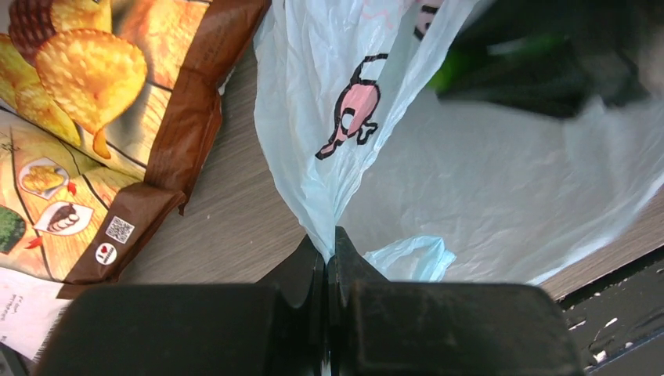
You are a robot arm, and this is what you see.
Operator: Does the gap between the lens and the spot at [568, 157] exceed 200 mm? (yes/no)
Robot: yes
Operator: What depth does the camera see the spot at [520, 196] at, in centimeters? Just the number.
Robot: 30.4
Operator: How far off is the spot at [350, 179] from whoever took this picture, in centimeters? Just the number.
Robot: 12.8
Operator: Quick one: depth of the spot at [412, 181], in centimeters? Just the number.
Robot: 30.0
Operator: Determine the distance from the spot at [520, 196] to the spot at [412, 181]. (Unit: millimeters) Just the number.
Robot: 100
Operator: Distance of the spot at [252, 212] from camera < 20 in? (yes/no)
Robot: yes
